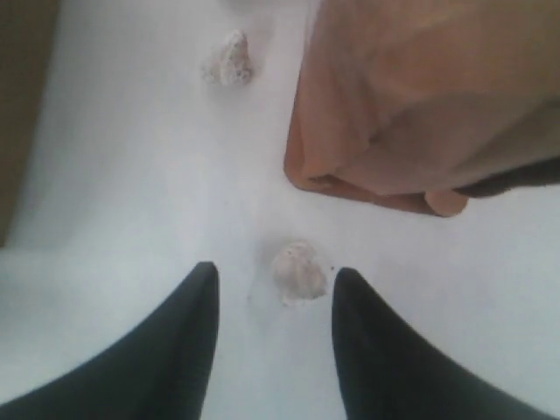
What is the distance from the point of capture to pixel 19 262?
145 millimetres

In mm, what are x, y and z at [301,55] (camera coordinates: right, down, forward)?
(8, -49, 158)

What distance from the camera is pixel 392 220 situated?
0.144 m

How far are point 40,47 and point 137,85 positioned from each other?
0.117 ft

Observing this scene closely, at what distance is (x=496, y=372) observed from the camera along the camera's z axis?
13.6cm

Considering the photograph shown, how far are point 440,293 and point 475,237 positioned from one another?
22mm

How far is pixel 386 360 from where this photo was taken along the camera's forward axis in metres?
0.080

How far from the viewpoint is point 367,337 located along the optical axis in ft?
0.302

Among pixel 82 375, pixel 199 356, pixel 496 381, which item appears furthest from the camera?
pixel 496 381

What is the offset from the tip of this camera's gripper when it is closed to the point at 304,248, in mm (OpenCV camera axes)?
(9, -12, 23)

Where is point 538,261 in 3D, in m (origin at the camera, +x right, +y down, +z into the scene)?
(0.084, 0.023, 0.140)

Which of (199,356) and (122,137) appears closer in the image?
(199,356)

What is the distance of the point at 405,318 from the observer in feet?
0.457

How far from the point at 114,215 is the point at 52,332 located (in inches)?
1.63

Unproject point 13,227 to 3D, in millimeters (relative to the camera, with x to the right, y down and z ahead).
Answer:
(-88, 12, 144)

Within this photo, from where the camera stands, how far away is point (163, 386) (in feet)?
0.207

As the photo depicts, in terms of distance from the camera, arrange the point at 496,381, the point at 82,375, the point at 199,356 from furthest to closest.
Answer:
the point at 496,381 → the point at 199,356 → the point at 82,375

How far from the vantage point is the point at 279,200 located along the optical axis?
14.7 centimetres

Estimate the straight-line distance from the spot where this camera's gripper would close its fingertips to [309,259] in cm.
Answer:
2.6

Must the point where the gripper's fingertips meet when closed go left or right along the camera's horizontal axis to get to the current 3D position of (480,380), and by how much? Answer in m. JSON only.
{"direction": "right", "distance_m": 0.035}

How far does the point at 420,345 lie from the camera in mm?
84

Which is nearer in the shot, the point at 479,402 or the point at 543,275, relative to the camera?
the point at 479,402

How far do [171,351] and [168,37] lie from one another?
0.122 metres

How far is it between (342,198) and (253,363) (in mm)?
61

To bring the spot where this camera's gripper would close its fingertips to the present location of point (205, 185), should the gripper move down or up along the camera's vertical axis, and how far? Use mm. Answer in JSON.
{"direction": "up", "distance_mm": 33}

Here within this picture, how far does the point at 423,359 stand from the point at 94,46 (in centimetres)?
15.0

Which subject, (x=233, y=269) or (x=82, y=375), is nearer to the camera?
(x=82, y=375)
